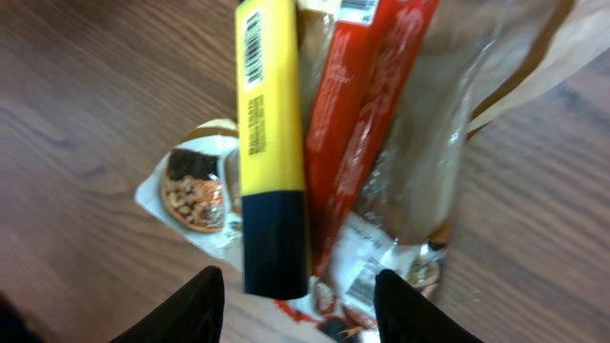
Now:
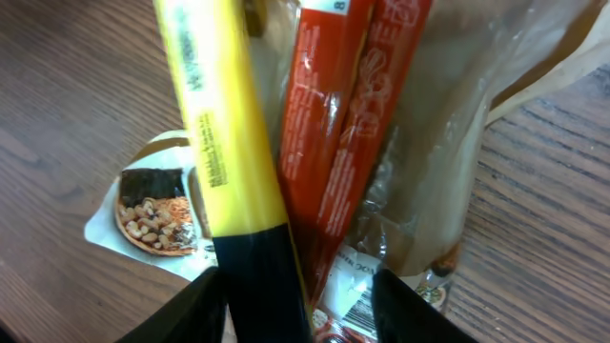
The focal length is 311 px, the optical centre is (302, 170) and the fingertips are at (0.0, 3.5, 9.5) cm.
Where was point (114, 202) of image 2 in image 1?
[163, 173]
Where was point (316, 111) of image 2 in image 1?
[342, 95]
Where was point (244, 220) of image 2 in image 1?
[273, 180]
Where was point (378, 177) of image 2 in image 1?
[384, 158]
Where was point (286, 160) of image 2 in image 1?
[312, 136]
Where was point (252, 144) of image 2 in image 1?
[289, 120]
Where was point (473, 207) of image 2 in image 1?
[460, 196]
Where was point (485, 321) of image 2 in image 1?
[465, 294]
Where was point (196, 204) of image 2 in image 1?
[229, 181]
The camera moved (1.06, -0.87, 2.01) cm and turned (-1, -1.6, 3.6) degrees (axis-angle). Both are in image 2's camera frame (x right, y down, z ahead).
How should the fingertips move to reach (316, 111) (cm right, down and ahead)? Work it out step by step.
In image 1: (342, 95)
Lens distortion: small
With the camera's turn undone = (342, 95) rotated by (1, 1.6, -3.6) degrees = (346, 86)
Parallax in x = 346 - 316 = 30 px
Pixels from centre = 346 - 302 = 44 px
Depth = (focal length * move right - pixels from centre * move ahead) / parallax = (311 * 1.06 - 44 * 2.01) / 30 = (329.66 - 88.44) / 30 = 241.22 / 30 = 8.0 cm
Right of the camera = (x - centre x) * depth / focal length = (316 - 302) * 8.0 / 311 = 0.4 cm
Down from the camera = (y - centre y) * depth / focal length = (111 - 170) * 8.0 / 311 = -1.5 cm
Offset = (right, down, depth) - fingertips = (0.4, -1.5, 8.0) - (0.0, 3.5, 9.5) = (0.4, -5.0, -1.5) cm
Is that point where the fingertips would close? no
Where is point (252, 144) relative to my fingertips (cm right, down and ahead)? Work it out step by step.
In image 1: (289, 120)
Lens distortion: small
With the camera's turn undone = (289, 120) rotated by (1, 1.6, -3.6) degrees = (294, 115)
Parallax in x = 294 - 252 = 42 px
Pixels from centre = 294 - 302 = -8 px
Depth = (focal length * move right - pixels from centre * move ahead) / parallax = (311 * 1.06 - (-8) * 2.01) / 42 = (329.66 - (-16.08)) / 42 = 345.74 / 42 = 8.2 cm
Right of the camera = (x - centre x) * depth / focal length = (252 - 302) * 8.2 / 311 = -1.3 cm
Down from the camera = (y - centre y) * depth / focal length = (144 - 170) * 8.2 / 311 = -0.7 cm
Offset = (right, down, depth) - fingertips = (-1.3, -0.7, 8.2) - (0.0, 3.5, 9.5) = (-1.3, -4.2, -1.3) cm
Is that point where the fingertips would close? no
